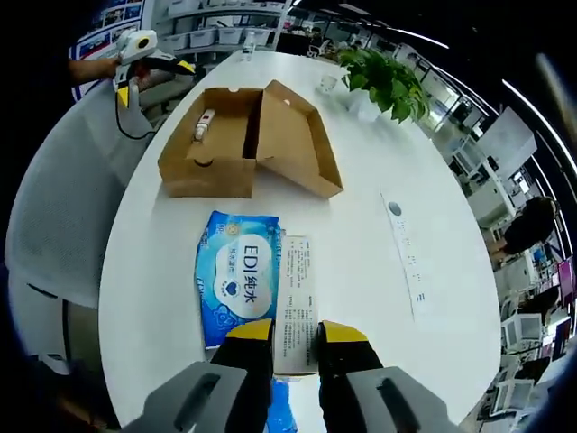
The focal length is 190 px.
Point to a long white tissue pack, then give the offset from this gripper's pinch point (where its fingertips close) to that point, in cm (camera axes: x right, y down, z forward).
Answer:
(295,303), offset (-1.2, -0.8, -0.8)

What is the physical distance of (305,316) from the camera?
113mm

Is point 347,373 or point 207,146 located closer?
point 347,373

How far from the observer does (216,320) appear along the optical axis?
19.5 centimetres

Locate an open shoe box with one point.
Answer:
(243, 135)

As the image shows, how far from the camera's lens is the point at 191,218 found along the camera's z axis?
0.279 metres

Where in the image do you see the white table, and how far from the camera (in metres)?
[361, 234], 0.350 metres

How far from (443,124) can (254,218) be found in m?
5.428

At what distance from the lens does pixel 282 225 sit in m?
0.315

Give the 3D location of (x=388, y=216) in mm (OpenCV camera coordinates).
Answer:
(206, -36, 395)

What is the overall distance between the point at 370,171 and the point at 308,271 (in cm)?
41.0

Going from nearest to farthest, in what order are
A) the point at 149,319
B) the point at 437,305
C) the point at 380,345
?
the point at 149,319, the point at 380,345, the point at 437,305

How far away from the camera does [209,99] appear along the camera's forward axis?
36.1 cm

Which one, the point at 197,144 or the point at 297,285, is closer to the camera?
the point at 297,285

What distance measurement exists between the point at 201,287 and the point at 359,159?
467 mm

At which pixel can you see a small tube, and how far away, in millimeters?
(205, 124), 351 millimeters

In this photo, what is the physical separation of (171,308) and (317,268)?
0.761 ft

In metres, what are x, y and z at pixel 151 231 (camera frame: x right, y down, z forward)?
(-0.242, -0.001, 0.249)

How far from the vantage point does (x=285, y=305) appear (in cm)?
11.8

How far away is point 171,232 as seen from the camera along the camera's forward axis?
10.21 inches

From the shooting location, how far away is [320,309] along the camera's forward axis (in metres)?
0.267

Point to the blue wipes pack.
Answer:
(237, 275)
